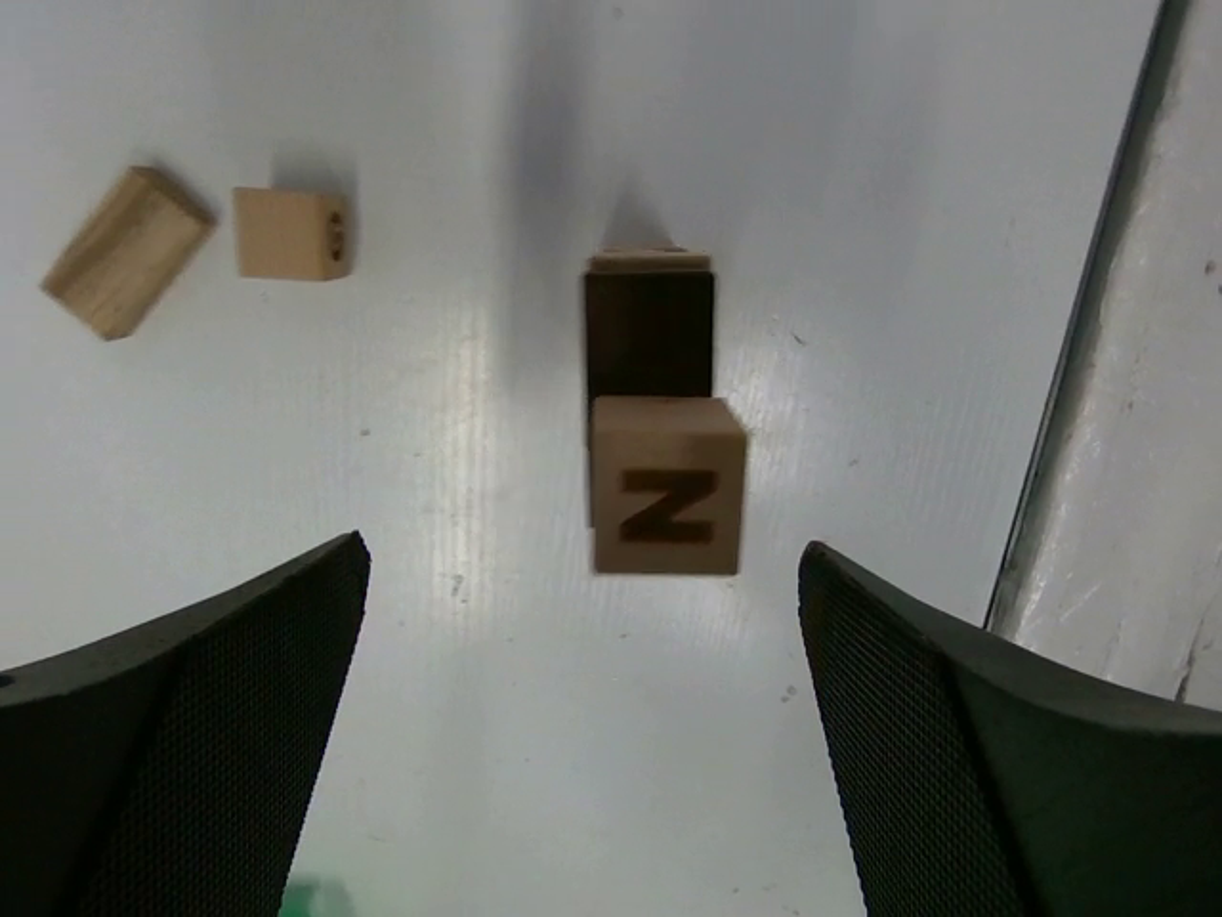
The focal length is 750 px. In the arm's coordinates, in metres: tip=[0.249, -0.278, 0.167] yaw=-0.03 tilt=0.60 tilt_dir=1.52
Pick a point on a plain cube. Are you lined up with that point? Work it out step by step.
Plain cube: at (294, 237)
Spot straight below the gripper: (578, 552)
Offset right in the picture ≈ -0.101 m
Offset up in the picture ≈ 0.060 m
Picture right, in the arm's axes = (cos(yaw), sin(yaw)) = (cos(-0.03), sin(-0.03)) = (1.000, -0.030)
Picture up, in the arm's axes = (-sin(yaw), cos(yaw)) = (0.030, 1.000)
Move = offset right × picture right + offset up × picture up = -0.101 × (1.000, -0.030) + 0.060 × (0.030, 1.000) = (-0.099, 0.063) m
New position = tip + move = (0.249, -0.278) + (-0.099, 0.063) = (0.150, -0.215) m
Length of the move = √((-0.099)² + 0.063²) = 0.117 m
Lined up (within 0.02 m)? 0.117 ≥ 0.02, so no
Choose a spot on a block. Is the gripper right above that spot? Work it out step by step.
Block: at (146, 228)
Spot straight below the gripper: (578, 552)
Offset right in the picture ≈ -0.160 m
Offset up in the picture ≈ 0.064 m
Picture right, in the arm's axes = (cos(yaw), sin(yaw)) = (cos(-0.03), sin(-0.03)) = (1.000, -0.030)
Picture up, in the arm's axes = (-sin(yaw), cos(yaw)) = (0.030, 1.000)
Move = offset right × picture right + offset up × picture up = -0.160 × (1.000, -0.030) + 0.064 × (0.030, 1.000) = (-0.158, 0.069) m
New position = tip + move = (0.249, -0.278) + (-0.158, 0.069) = (0.091, -0.209) m
Length of the move = √((-0.158)² + 0.069²) = 0.172 m
Lined up (within 0.02 m)? 0.172 ≥ 0.02, so no
